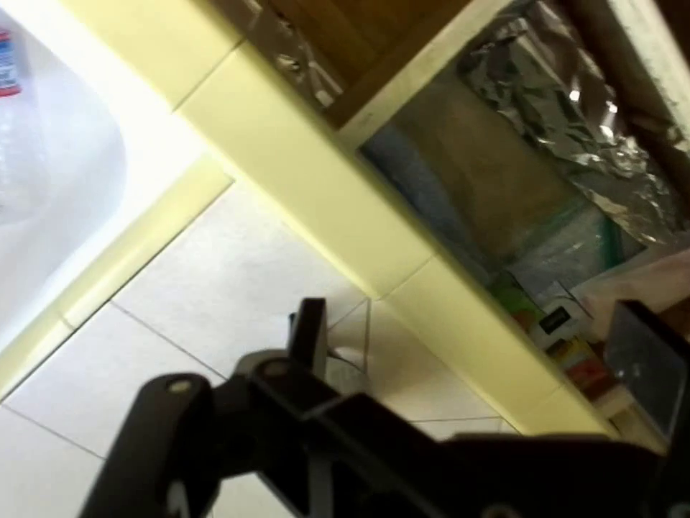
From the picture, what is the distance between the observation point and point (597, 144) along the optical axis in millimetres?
448

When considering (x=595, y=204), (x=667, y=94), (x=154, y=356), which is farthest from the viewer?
(x=595, y=204)

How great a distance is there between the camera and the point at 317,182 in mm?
279

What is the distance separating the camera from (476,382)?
0.355 m

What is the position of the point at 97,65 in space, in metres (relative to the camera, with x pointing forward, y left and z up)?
(0.247, 0.113, 0.089)

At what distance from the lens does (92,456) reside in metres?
0.363

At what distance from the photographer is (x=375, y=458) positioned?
8.2cm

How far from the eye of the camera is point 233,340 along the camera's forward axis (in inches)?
12.94

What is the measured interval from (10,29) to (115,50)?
0.194 m

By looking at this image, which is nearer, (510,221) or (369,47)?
(369,47)

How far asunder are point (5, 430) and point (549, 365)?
36.2 cm

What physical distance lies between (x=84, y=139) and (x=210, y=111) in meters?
0.221

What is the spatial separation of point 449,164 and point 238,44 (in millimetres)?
280

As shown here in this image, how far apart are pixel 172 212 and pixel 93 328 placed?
0.297ft

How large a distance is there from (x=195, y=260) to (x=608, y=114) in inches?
13.88

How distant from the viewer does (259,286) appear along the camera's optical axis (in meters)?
0.312

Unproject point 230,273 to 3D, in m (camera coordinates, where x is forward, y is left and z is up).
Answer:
(0.307, 0.066, -0.008)

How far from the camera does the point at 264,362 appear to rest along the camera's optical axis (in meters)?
0.118

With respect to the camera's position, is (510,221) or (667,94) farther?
(510,221)

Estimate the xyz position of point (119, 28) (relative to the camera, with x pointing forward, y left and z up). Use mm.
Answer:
(239, 100, 102)

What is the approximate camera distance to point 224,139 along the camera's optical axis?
0.871 ft

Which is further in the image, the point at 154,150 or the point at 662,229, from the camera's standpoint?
the point at 662,229

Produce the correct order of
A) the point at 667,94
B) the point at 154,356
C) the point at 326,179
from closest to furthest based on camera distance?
the point at 326,179, the point at 154,356, the point at 667,94
